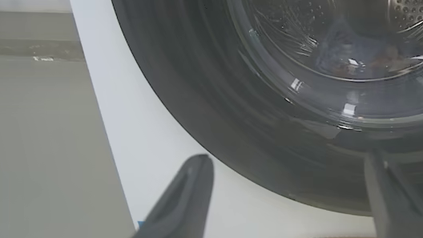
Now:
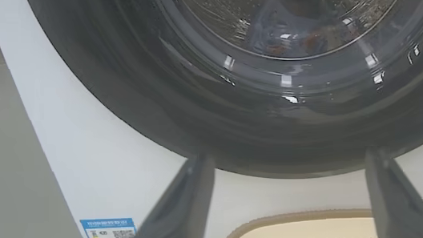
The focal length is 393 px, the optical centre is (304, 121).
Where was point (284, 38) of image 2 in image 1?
[350, 59]
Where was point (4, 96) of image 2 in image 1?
[74, 92]
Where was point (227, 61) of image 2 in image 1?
[291, 77]
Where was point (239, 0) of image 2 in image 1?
[310, 18]
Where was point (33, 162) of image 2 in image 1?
[94, 157]
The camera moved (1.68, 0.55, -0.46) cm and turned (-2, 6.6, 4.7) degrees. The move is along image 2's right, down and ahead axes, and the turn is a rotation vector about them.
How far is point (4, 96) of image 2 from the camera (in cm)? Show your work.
In image 1: (74, 92)
Lens distortion: too large to triangulate
Estimated depth ≈ 102.0 cm
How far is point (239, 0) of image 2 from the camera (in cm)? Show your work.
In image 1: (310, 18)
Lens distortion: small
Without the rotation = (310, 18) rotated by (2, -6.6, -4.7) degrees = (255, 4)
Disparity in x = 255 - 239 = 16 px
Pixels from centre = 255 - 304 = -49 px
Depth = (focal length * move right - pixels from centre * move ahead) / disparity = (393 * 1.68 - (-49) * (-0.46)) / 16 = (660.24 - 22.54) / 16 = 637.7 / 16 = 39.9 cm
